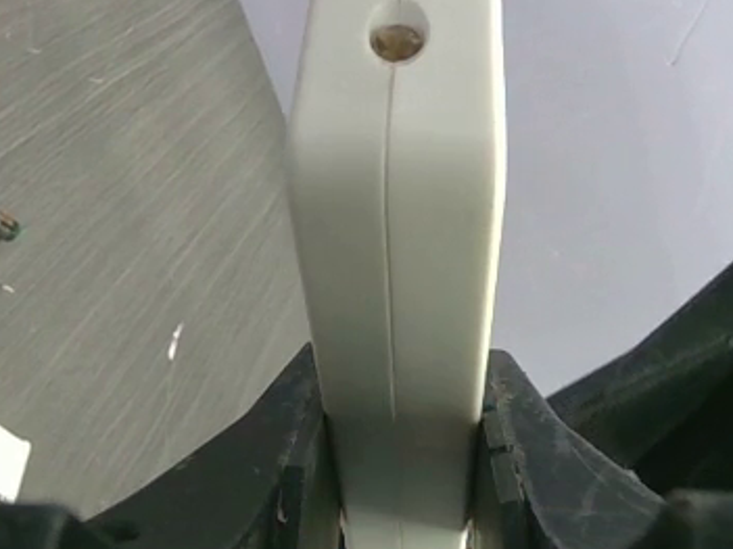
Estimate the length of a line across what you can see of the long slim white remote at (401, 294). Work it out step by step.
Real span: about 1.9 cm
Edge pixels: (305, 294), (493, 294)
Span in pixels = 493 - 305 = 188 px
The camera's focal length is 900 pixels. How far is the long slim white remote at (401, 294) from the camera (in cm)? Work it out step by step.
Distance = focal length * real span / span in pixels = 900 * 1.9 / 188 = 9.1 cm
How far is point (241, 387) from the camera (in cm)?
55.9
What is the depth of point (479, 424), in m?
0.112
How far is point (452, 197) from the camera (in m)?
0.081
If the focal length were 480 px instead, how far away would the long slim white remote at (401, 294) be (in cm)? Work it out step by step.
Distance = focal length * real span / span in pixels = 480 * 1.9 / 188 = 4.9 cm
